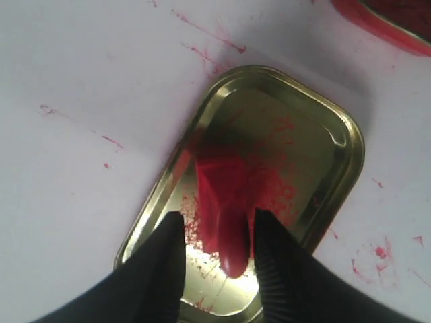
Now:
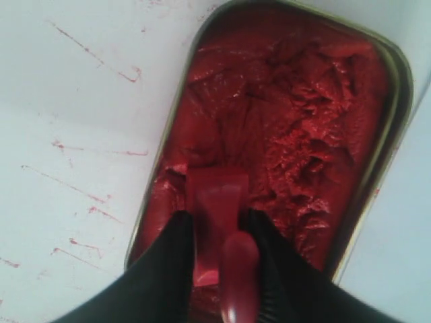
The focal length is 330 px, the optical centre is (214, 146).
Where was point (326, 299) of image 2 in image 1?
on the gripper
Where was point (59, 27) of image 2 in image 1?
out of view
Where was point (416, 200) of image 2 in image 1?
out of view
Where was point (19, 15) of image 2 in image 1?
out of view
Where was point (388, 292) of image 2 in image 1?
out of view
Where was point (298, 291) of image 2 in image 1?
on the gripper
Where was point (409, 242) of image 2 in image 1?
out of view
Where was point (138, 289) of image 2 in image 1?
on the gripper
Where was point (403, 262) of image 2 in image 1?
out of view
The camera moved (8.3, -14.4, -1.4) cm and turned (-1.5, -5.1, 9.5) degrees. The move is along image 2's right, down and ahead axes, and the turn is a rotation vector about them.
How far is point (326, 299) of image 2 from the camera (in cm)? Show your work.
In image 1: it moves with the camera, so can't triangulate
Estimated depth: about 6.5 cm
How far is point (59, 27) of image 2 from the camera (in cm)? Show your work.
In image 1: out of view, so can't triangulate
Estimated depth: about 13.7 cm
